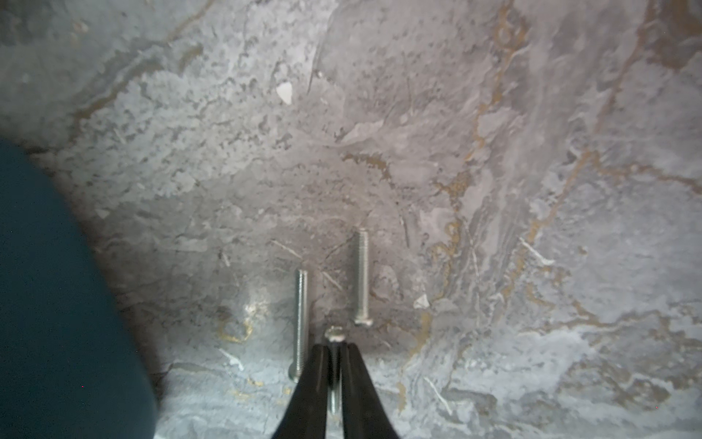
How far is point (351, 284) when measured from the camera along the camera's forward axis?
0.310 feet

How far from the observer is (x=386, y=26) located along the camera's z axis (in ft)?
0.247

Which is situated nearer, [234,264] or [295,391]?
[295,391]

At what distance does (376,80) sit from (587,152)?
0.250 ft

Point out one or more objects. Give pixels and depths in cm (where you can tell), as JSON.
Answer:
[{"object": "screw", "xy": [334, 334], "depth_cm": 9.9}, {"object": "tray", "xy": [56, 304]}]

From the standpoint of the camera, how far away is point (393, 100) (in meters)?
0.080

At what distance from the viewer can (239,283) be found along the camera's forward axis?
0.310 feet

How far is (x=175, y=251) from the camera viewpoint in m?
0.091

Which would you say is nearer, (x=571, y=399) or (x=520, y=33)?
(x=520, y=33)

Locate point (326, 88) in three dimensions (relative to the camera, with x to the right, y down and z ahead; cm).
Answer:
(-0.4, -3.9, 7.9)

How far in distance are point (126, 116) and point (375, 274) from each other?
0.326 ft

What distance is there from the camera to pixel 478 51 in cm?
7.7

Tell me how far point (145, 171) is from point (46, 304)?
1.81 inches

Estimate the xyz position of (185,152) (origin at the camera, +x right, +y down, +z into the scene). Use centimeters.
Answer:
(-5.2, -2.0, 8.4)

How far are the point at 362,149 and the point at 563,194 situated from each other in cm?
7.4

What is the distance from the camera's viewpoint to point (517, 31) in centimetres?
7.6

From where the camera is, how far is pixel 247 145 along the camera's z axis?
8.3 centimetres
